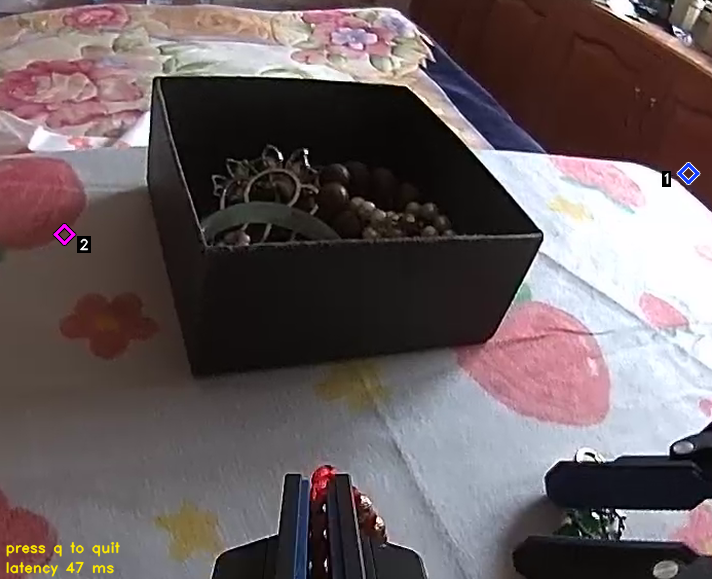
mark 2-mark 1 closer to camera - Mark 2
